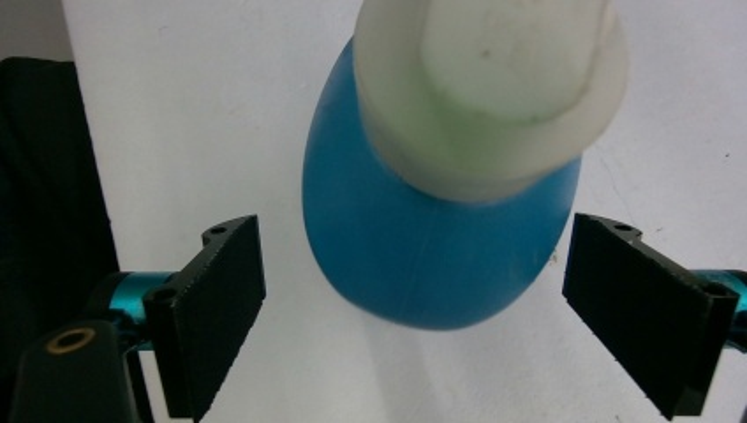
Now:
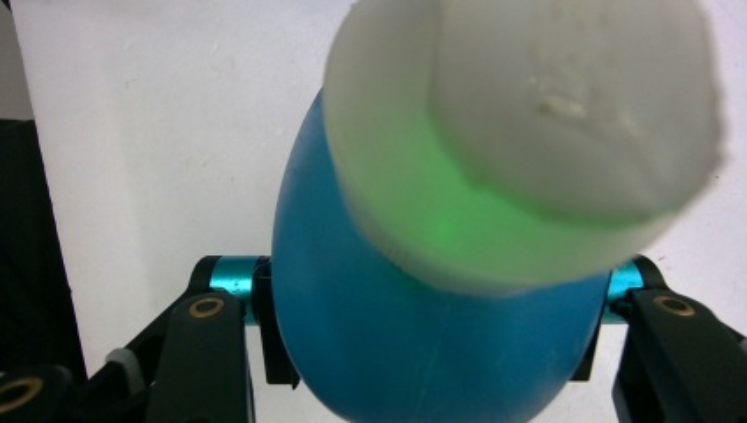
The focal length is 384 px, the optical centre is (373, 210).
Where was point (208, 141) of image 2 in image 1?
[235, 91]
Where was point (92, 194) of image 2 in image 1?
[128, 135]
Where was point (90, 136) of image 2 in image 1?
[126, 80]
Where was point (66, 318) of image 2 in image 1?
[104, 246]
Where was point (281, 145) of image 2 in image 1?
[303, 98]
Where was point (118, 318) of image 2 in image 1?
[152, 248]
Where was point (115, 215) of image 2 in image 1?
[148, 156]
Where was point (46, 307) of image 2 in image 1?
[87, 235]
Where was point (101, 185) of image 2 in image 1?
[136, 127]
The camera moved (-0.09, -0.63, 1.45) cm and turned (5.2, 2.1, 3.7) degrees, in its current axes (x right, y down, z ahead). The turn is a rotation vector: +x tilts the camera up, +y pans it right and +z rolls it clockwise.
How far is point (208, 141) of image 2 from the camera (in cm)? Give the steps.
In image 1: (235, 91)
Lens distortion: small
With the camera's turn undone = (235, 91) rotated by (-5.2, -2.1, -3.7) degrees = (216, 136)
Disparity in x = 216 - 208 = 8 px, too small to triangulate
Depth ≈ 23.8 cm
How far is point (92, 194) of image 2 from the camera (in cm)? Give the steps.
In image 1: (128, 135)
Lens distortion: small
With the camera's turn undone = (128, 135) rotated by (-5.2, -2.1, -3.7) degrees = (107, 186)
Disparity in x = 107 - 92 = 15 px
Pixels from centre = 107 - 373 = -266 px
Depth = (focal length * move right - pixels from centre * move ahead) / disparity = (384 * (-0.09) - (-266) * 1.45) / 15 = (-34.56 - (-385.7)) / 15 = 351.14 / 15 = 23.4 cm
